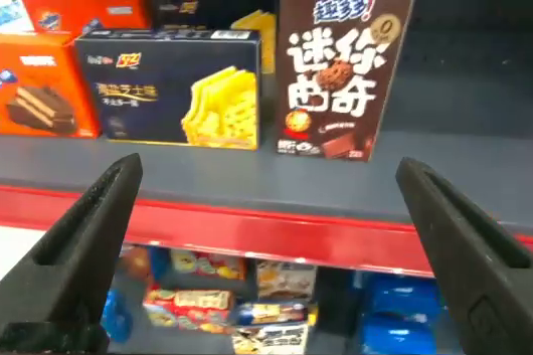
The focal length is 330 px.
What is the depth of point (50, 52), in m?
0.288
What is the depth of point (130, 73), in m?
0.288
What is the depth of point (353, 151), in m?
0.299
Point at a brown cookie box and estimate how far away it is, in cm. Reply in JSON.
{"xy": [339, 74], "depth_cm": 25.7}
